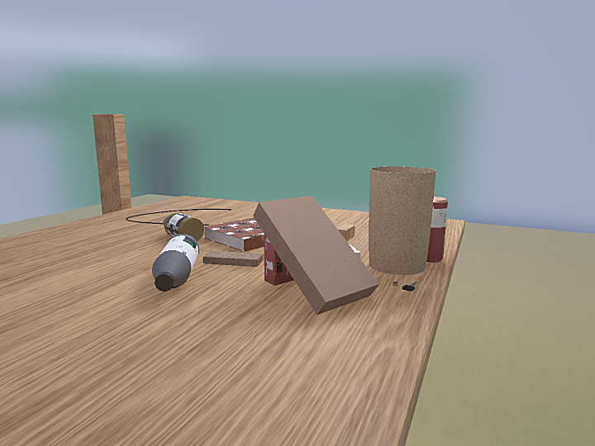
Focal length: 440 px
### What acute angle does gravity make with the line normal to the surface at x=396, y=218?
About 89°.

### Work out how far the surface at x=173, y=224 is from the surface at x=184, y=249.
About 27.9 cm.

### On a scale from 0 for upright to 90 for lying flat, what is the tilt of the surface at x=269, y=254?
About 0°.

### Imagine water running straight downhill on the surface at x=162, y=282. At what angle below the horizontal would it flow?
About 90°.

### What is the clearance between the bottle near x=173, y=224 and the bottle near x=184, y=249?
About 14.5 cm.

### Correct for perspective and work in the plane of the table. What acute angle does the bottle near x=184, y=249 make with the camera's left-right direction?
About 85°.

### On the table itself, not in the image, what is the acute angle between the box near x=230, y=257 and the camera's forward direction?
About 80°.

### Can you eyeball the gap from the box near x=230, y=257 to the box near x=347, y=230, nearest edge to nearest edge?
About 23.8 cm.

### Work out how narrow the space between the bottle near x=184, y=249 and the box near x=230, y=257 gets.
About 1.0 cm.

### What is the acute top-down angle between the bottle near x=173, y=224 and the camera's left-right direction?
About 47°.

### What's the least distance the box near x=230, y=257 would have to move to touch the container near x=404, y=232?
About 22.3 cm.

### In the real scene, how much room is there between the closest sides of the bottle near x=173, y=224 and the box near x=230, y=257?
About 12.9 cm.

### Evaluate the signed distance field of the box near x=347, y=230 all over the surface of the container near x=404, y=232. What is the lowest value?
About 14.2 cm.

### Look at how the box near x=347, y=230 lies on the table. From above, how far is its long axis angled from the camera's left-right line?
About 64°.

